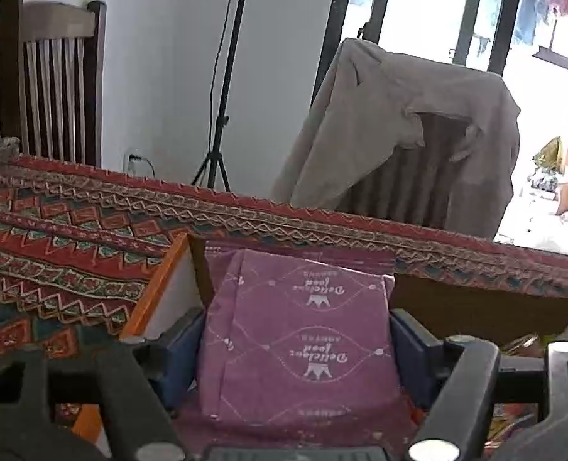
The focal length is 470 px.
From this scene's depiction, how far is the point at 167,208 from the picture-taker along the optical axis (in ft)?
1.705

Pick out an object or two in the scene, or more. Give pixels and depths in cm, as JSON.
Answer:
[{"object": "flat purple snack packet", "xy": [303, 338], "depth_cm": 13.5}, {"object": "orange cardboard box", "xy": [159, 287], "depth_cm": 25.0}, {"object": "lamp stand", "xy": [240, 5], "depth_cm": 147.4}, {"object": "beige jacket", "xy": [404, 137], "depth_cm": 109.0}]

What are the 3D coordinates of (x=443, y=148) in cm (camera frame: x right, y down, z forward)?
(39.0, -19.9, 109.7)

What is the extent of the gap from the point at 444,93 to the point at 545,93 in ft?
9.518

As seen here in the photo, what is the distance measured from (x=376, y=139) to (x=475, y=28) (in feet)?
3.703

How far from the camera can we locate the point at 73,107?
3.029 ft

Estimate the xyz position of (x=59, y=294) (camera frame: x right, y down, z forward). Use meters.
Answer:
(-0.174, 0.051, 0.333)

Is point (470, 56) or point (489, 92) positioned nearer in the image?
point (489, 92)

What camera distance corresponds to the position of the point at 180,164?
185.3cm

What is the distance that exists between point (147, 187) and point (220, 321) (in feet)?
1.506

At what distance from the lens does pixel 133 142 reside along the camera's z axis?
4.946 ft

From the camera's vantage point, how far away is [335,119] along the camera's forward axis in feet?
3.598

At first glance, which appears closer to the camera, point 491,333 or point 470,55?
point 491,333

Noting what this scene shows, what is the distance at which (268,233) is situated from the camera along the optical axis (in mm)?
507

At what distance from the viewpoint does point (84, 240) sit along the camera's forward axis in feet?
1.369

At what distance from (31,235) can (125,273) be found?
0.112 meters

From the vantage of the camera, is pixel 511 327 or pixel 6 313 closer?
pixel 6 313

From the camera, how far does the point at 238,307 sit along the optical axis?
14.3cm
